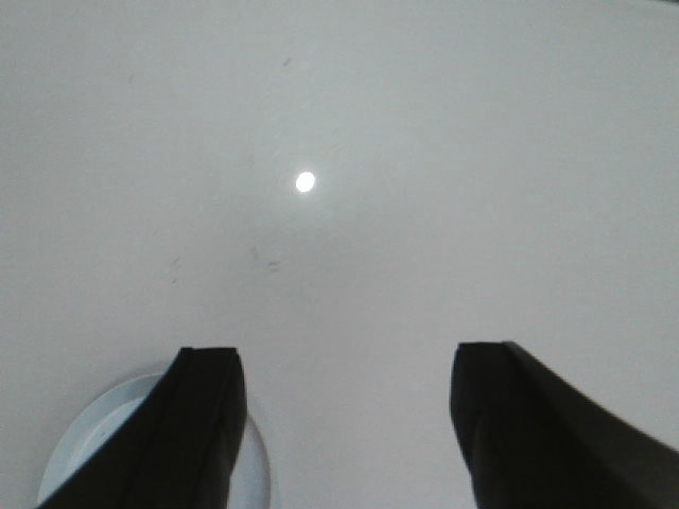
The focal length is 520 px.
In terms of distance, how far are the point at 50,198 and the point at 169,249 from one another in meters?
0.131

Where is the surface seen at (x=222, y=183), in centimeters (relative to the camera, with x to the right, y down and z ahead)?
(-11.2, -5.8, 51.6)

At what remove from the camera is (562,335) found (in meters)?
0.461

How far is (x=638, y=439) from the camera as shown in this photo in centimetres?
7.7

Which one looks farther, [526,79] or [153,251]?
[526,79]

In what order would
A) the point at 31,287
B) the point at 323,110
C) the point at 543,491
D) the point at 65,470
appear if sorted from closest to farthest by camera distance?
the point at 543,491, the point at 65,470, the point at 31,287, the point at 323,110

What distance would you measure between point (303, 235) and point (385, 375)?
0.149 m

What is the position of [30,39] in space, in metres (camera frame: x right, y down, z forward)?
(-0.334, -0.221, 0.575)

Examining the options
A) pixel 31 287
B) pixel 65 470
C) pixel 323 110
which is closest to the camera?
pixel 65 470

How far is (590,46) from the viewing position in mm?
561

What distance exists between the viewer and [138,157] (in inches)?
20.74

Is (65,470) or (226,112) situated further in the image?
(226,112)

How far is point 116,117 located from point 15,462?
1.088 feet

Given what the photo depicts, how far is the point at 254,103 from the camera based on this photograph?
0.547 meters

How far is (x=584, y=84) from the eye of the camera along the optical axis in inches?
21.54

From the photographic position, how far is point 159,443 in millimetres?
82

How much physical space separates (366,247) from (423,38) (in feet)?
0.813

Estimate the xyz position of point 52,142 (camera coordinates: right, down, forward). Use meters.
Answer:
(-0.287, -0.101, 0.533)

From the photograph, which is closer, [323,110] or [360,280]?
[360,280]

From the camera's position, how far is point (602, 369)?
451mm

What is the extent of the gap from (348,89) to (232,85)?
12.2cm

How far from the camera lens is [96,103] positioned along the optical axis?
548 mm

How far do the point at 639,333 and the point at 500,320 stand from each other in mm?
120
